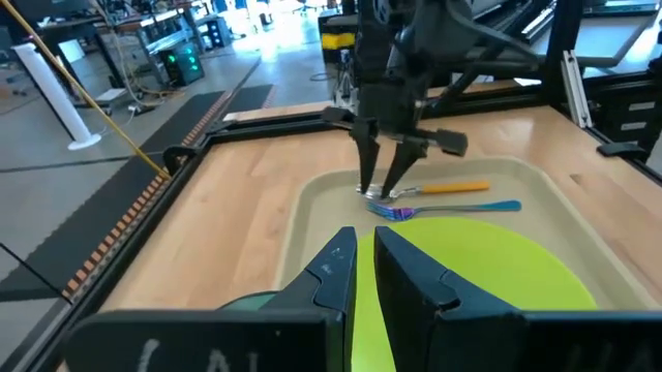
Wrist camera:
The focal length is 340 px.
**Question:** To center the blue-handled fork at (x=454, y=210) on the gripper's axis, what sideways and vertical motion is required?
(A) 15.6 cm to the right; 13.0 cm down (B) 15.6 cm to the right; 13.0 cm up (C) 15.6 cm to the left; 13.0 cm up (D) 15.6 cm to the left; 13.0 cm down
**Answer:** (A) 15.6 cm to the right; 13.0 cm down

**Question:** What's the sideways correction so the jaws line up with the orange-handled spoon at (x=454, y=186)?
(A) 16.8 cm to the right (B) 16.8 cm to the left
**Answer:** (A) 16.8 cm to the right

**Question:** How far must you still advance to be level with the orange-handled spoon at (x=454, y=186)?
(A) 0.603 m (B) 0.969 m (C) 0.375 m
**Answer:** (C) 0.375 m

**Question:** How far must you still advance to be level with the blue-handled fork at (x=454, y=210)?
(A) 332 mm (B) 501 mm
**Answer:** (A) 332 mm

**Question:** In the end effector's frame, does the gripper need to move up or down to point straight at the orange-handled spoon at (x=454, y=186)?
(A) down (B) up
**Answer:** (A) down

